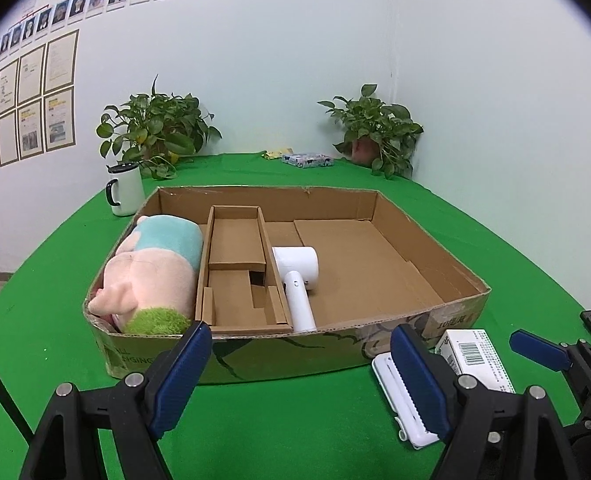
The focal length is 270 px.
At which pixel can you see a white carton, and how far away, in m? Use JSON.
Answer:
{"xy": [473, 355], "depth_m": 0.217}

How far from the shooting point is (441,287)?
344mm

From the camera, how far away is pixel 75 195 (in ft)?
3.524

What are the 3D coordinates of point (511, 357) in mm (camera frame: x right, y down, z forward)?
(286, 153, 246)

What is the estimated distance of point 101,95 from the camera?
2.937 ft

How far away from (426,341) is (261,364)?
0.597 ft

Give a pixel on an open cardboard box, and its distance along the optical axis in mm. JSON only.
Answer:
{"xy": [280, 355], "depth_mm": 209}

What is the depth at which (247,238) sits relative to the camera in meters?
0.363

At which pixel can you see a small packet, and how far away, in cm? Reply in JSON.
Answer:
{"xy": [307, 160], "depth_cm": 99.3}

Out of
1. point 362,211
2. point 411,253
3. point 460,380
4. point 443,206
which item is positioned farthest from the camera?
point 443,206

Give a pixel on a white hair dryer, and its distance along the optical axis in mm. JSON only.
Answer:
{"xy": [296, 279], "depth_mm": 301}

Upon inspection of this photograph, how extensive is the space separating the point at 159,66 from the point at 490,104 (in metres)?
1.296

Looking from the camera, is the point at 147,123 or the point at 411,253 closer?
the point at 411,253

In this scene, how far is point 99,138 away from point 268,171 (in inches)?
35.88

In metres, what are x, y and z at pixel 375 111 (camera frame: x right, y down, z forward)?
(0.327, -0.539, 1.002)

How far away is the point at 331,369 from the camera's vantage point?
0.239m

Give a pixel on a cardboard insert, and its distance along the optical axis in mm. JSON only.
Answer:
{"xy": [236, 279], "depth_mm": 298}

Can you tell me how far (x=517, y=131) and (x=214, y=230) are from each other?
2.611ft

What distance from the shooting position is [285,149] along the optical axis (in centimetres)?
120.5

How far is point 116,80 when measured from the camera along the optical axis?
0.885 meters

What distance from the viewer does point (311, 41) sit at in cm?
97.8

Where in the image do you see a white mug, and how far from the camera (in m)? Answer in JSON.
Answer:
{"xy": [125, 190], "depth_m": 0.498}

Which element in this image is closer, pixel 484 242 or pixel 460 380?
pixel 460 380
